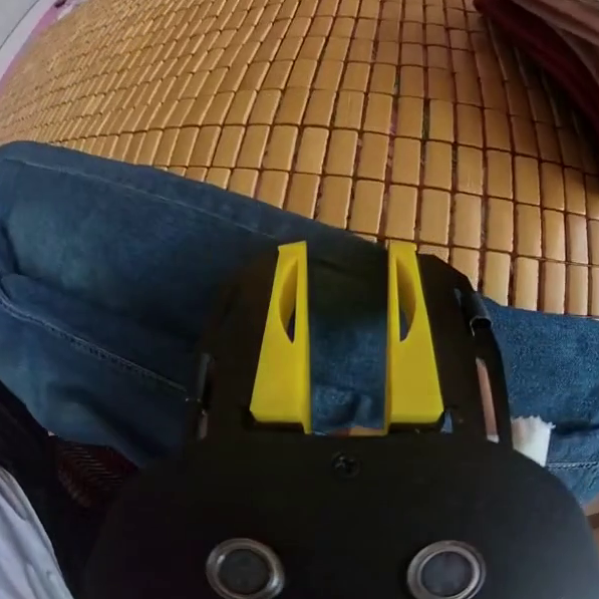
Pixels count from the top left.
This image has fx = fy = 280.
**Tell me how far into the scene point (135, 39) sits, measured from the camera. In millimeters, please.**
approx. 272 mm

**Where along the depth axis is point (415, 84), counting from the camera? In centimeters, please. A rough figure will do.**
approx. 17 cm

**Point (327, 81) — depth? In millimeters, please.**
approx. 186 mm

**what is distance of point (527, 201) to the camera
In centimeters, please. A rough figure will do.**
approx. 15 cm

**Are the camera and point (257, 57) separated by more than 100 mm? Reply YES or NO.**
YES

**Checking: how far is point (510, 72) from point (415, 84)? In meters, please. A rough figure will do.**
approx. 0.10 m

